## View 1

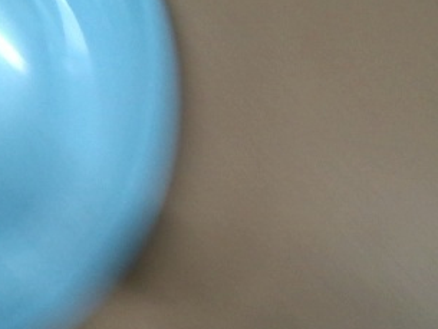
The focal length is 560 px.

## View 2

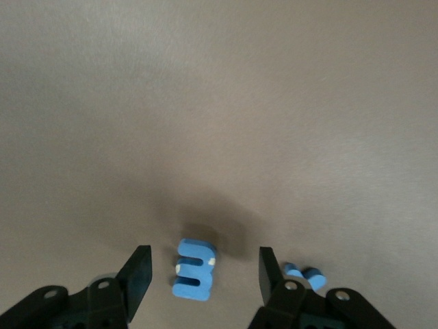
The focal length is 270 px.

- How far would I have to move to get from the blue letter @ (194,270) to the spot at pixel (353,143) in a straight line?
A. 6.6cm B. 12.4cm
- B
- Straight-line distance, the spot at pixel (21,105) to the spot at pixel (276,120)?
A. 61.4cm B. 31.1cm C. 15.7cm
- C
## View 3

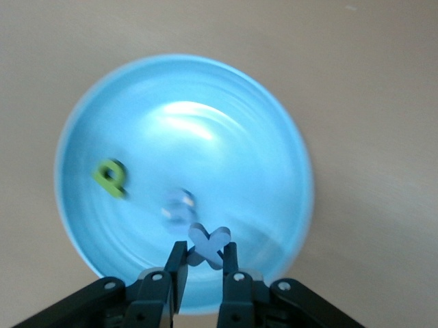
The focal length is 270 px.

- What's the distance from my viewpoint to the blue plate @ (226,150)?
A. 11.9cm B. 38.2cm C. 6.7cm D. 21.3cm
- D
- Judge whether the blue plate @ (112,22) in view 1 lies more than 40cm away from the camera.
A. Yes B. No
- B
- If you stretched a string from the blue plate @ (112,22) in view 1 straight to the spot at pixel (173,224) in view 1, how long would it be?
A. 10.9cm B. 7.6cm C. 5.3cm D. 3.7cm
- B
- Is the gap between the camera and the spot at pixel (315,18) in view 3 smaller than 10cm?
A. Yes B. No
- B
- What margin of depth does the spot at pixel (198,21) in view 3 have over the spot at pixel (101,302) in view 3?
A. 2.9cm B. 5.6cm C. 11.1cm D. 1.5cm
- C
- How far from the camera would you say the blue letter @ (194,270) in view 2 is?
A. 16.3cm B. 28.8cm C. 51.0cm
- A
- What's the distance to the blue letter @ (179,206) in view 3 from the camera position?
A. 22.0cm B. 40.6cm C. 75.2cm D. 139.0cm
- A
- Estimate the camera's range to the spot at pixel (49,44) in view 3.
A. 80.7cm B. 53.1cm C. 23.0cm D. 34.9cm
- C
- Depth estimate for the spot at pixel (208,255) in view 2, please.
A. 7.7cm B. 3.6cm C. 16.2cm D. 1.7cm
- C
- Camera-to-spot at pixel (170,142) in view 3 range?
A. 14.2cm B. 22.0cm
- B
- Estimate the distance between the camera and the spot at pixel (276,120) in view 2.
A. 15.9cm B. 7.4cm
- A
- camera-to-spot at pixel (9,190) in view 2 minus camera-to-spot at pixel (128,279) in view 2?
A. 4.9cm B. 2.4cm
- A
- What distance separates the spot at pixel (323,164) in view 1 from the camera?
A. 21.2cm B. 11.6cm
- A
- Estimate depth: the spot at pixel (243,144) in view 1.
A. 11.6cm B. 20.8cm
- B
